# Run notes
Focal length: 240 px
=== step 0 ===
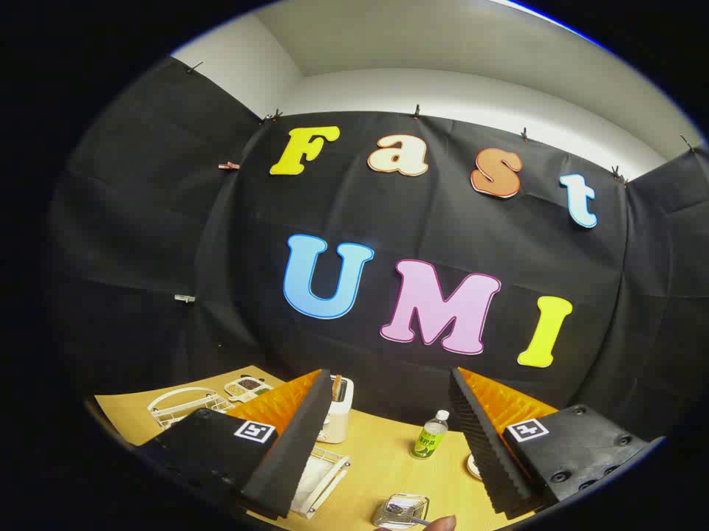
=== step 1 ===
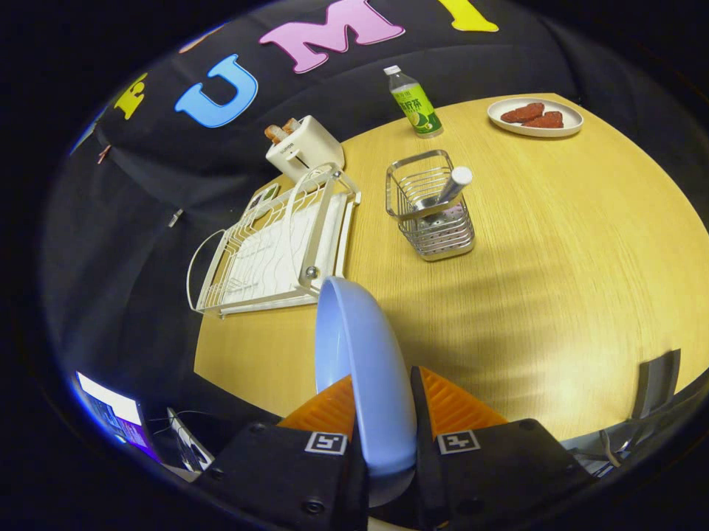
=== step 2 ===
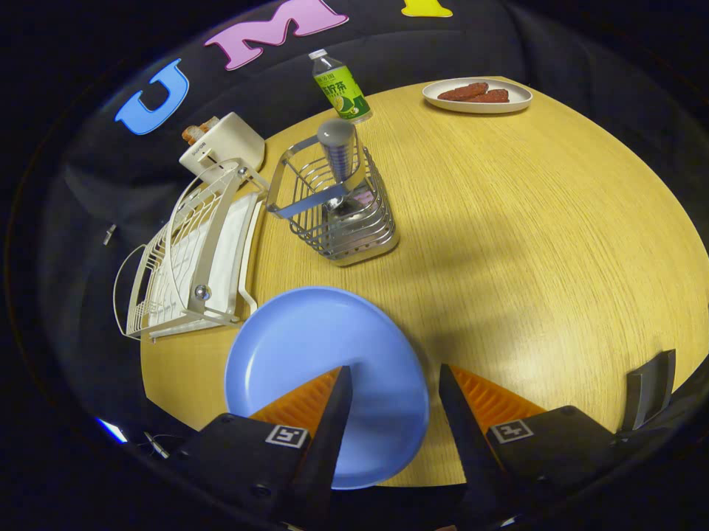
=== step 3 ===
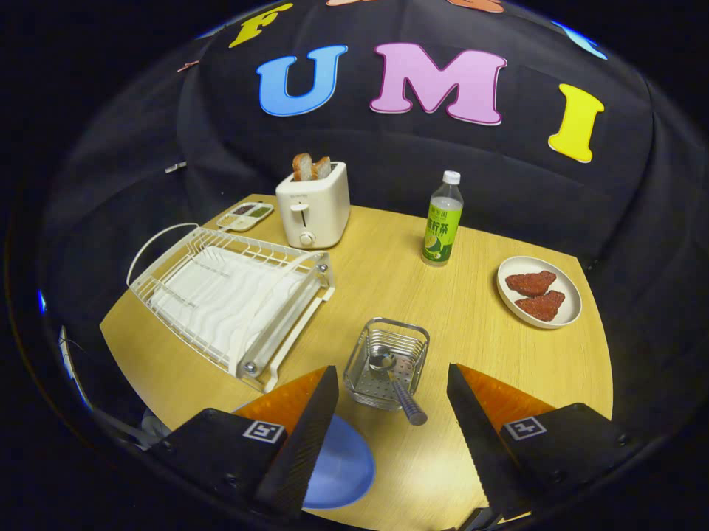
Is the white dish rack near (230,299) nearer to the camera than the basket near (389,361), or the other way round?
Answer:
basket
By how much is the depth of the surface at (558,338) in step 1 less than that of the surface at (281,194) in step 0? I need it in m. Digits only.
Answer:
0.830
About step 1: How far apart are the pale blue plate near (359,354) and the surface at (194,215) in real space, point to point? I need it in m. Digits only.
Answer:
1.253
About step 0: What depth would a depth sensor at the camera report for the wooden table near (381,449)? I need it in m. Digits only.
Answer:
0.472
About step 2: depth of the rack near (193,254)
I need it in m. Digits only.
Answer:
0.399
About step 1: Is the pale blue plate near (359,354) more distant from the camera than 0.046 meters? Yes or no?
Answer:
Yes
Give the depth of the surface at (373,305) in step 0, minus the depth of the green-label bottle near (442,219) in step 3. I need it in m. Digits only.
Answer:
0.391
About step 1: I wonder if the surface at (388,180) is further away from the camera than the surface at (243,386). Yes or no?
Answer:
No
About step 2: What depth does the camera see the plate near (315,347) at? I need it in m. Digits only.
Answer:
0.190
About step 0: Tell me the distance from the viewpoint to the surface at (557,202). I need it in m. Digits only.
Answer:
0.663
